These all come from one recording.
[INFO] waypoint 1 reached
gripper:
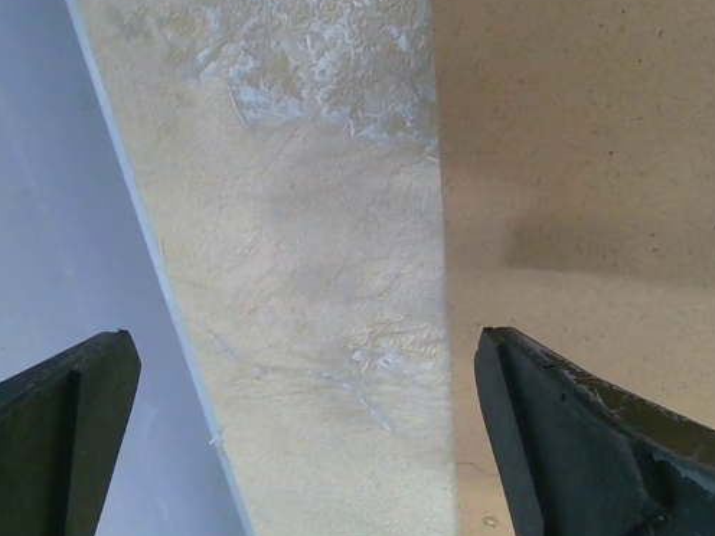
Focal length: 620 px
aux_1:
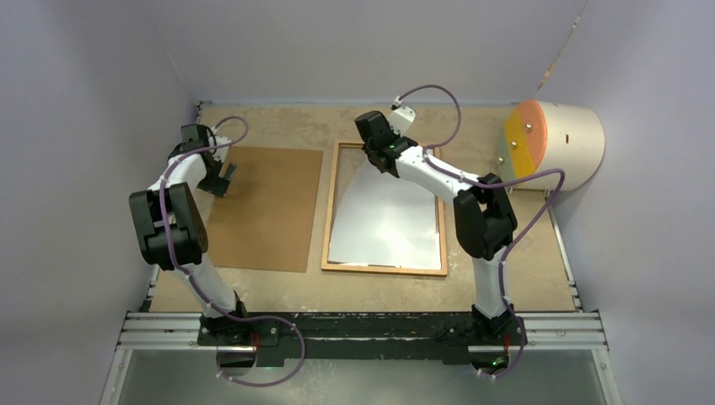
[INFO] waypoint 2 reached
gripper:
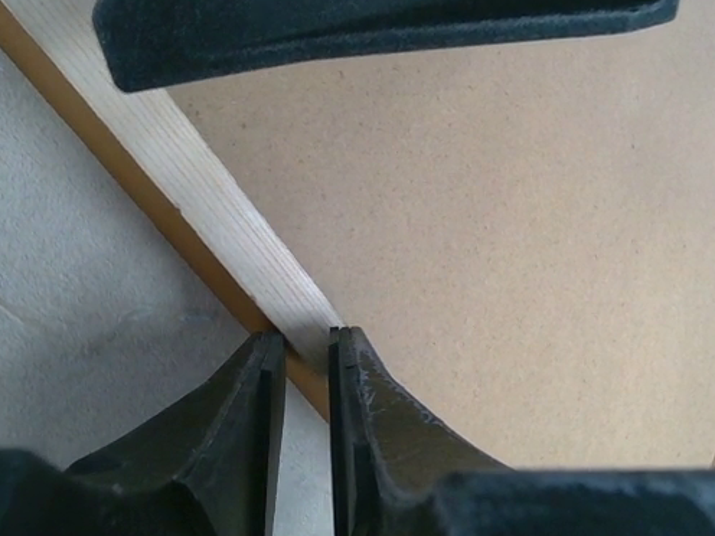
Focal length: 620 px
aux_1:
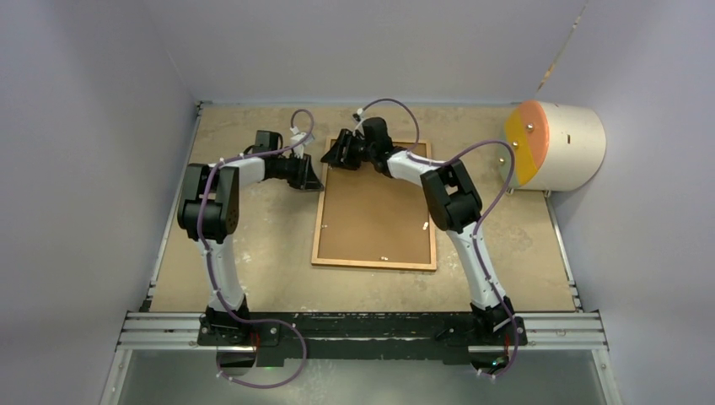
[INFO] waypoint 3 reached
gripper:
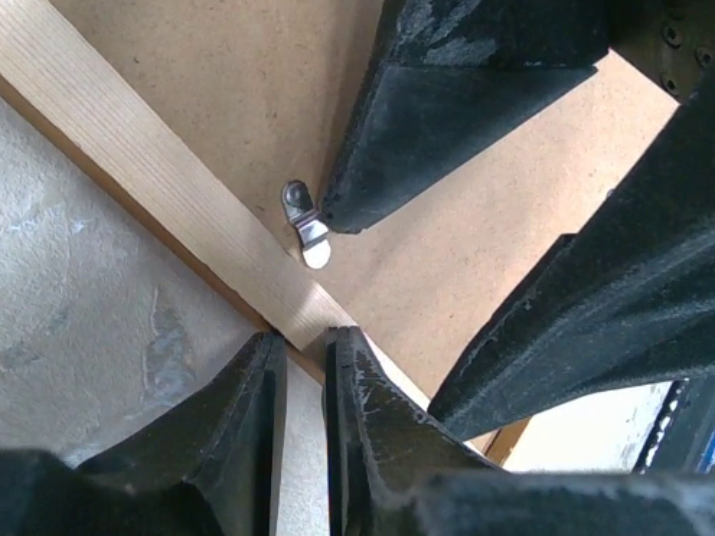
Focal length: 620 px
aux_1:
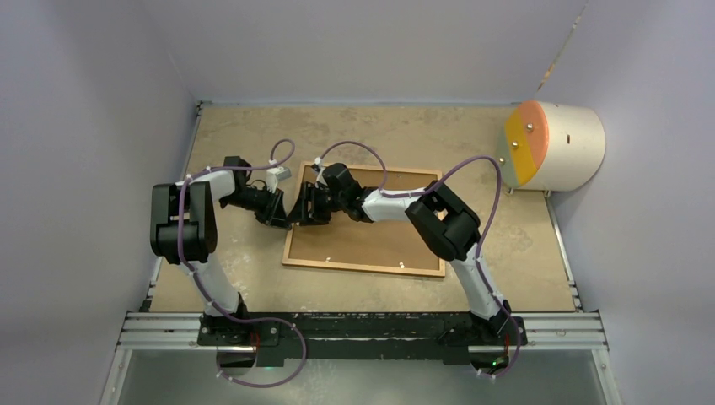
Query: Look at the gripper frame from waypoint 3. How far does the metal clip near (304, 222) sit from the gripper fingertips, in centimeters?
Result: 2.9 centimeters.
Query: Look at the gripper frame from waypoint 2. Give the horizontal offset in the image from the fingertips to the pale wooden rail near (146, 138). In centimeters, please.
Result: Probably 3.2 centimeters left.
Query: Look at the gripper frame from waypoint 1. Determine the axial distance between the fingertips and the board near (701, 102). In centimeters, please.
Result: Roughly 3.2 centimeters ahead of the tips.
